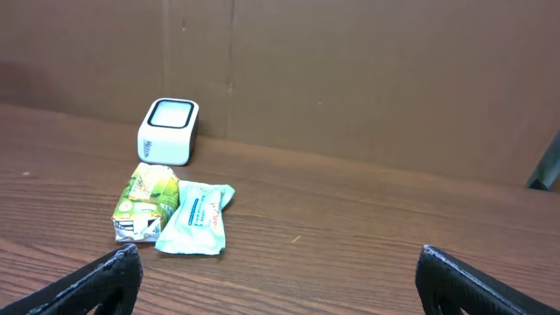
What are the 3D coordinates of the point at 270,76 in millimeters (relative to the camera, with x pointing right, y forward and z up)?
(-14, 584, 164)

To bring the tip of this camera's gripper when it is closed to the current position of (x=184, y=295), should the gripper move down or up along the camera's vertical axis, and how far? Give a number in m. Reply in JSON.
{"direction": "down", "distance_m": 0.104}

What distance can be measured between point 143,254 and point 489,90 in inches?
25.68

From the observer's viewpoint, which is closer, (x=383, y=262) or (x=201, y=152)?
(x=383, y=262)

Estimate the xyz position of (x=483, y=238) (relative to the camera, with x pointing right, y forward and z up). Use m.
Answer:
(0.316, 0.431, -0.126)

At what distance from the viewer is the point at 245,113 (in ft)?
2.04

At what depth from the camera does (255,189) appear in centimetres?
47.5

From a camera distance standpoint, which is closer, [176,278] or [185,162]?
[176,278]

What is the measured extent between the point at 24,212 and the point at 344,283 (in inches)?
15.95

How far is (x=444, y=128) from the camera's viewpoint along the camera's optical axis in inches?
23.05

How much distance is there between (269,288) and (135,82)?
0.54 m

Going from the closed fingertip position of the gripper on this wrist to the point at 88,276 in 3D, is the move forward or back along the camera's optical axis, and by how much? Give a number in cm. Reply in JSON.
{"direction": "back", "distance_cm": 2.5}

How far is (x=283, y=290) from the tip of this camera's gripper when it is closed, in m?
0.23

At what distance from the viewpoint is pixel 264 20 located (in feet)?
1.78

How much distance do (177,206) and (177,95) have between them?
33.1 cm

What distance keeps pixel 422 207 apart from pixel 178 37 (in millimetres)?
567

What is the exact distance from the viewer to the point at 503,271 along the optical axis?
1.214 ft

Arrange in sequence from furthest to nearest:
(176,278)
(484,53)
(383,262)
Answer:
(484,53) → (383,262) → (176,278)

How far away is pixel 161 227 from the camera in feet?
1.08

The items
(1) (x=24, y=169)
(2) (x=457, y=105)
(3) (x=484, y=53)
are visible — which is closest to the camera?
(1) (x=24, y=169)

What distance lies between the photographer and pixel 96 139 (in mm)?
567

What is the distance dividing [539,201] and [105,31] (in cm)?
95.4

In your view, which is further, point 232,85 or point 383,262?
point 232,85

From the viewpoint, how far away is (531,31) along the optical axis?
499 mm

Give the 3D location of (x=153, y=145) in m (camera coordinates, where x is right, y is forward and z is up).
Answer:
(-0.215, 0.490, 0.019)

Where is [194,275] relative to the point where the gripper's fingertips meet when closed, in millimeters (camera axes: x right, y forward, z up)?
(-89, 210, -93)

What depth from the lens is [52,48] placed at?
61.8 cm
